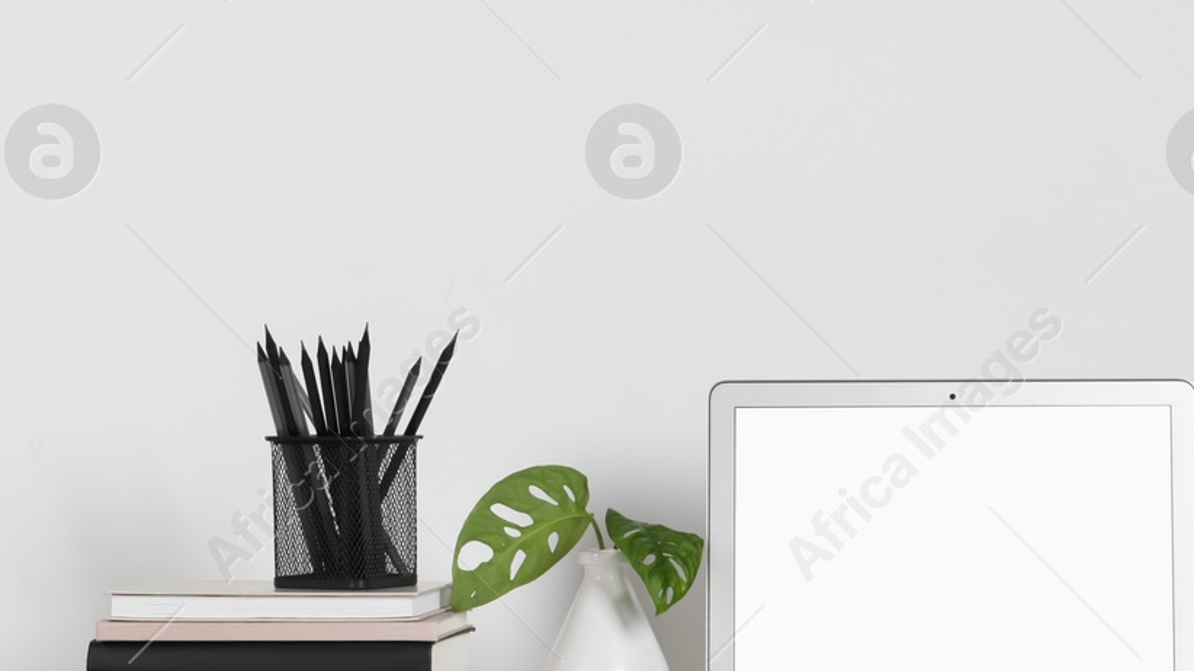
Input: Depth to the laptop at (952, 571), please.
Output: Approximately 5.3 feet
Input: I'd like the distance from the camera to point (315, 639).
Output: Approximately 5.2 feet
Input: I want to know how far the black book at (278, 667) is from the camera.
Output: Approximately 5.2 feet
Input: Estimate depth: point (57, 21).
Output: Approximately 5.9 feet
